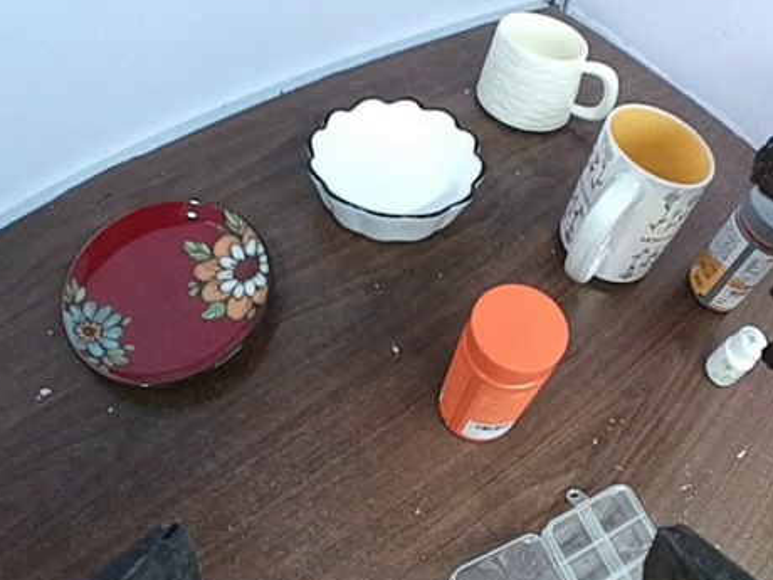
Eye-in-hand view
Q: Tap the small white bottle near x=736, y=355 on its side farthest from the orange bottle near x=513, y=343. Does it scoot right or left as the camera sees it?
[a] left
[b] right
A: a
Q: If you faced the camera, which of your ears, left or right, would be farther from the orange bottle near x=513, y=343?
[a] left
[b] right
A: b
